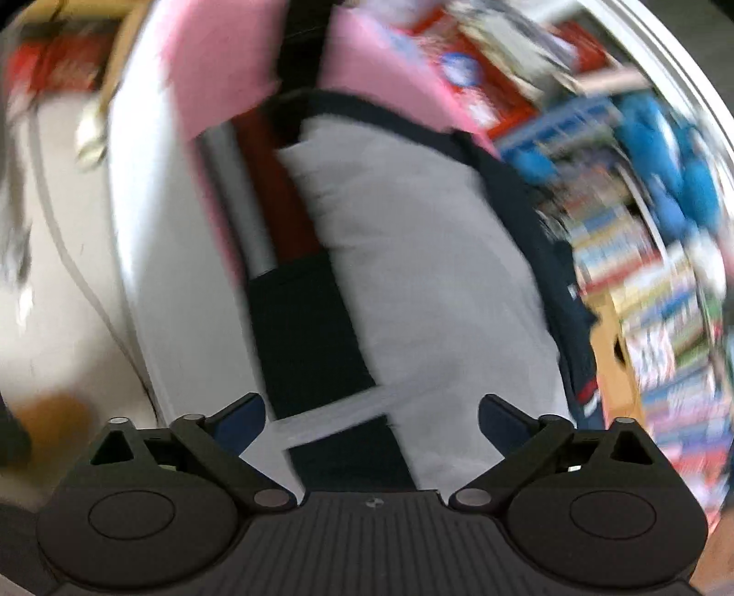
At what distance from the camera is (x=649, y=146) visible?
0.457 meters

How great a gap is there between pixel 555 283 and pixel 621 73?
46.2cm

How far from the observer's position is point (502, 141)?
1.925ft

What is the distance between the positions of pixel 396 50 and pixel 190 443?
666 mm

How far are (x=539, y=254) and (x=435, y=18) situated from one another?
554 mm

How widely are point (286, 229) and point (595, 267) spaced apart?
63.0 cm

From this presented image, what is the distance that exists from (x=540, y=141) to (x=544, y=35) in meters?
0.219

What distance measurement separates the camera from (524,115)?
0.547 meters

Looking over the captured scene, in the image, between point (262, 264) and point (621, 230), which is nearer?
point (262, 264)

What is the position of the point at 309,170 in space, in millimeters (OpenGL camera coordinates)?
(-39, 85, -204)

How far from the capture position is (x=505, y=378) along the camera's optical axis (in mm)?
260

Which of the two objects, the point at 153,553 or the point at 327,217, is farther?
the point at 327,217

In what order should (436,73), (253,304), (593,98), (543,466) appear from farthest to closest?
(436,73), (593,98), (253,304), (543,466)

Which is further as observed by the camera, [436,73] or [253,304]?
[436,73]

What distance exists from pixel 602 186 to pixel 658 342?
32.2 cm

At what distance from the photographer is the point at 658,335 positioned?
0.519 m

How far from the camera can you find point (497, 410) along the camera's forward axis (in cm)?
10.8

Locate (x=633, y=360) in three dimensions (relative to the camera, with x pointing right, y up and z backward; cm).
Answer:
(51.6, -9.9, -56.1)

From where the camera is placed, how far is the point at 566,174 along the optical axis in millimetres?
576

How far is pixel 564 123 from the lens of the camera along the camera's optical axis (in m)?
0.521

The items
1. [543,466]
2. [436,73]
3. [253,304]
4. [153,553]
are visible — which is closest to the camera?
[153,553]

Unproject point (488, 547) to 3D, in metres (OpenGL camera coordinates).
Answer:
(0.017, -0.036, -0.042)

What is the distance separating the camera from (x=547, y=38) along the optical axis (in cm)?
44.2
